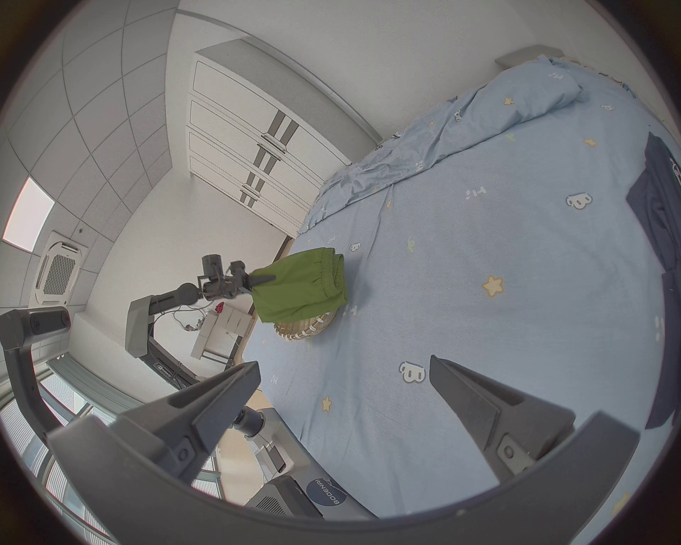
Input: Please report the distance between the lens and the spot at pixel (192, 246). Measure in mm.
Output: The spot at pixel (192, 246) sits about 2686 mm away.
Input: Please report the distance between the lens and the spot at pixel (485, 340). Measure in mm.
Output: The spot at pixel (485, 340) sits about 220 mm away.
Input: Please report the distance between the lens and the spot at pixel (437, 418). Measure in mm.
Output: The spot at pixel (437, 418) sits about 209 mm away.
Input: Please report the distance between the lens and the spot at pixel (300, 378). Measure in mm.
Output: The spot at pixel (300, 378) sits about 501 mm away.
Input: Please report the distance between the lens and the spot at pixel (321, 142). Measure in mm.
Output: The spot at pixel (321, 142) sits about 1156 mm away.
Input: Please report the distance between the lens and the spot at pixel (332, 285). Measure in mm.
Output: The spot at pixel (332, 285) sits about 477 mm away.
